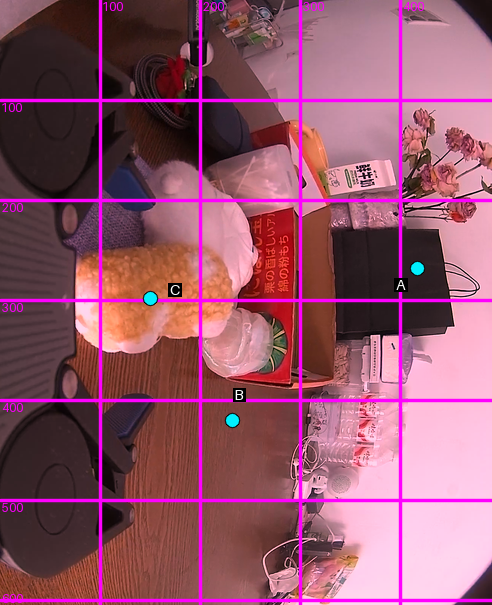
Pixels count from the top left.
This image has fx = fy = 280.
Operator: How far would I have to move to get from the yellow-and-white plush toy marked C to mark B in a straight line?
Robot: About 8.2 in.
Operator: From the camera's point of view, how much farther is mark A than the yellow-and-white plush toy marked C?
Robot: Roughly 15.4 in farther from the camera.
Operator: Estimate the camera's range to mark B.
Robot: The depth is 11.3 in.
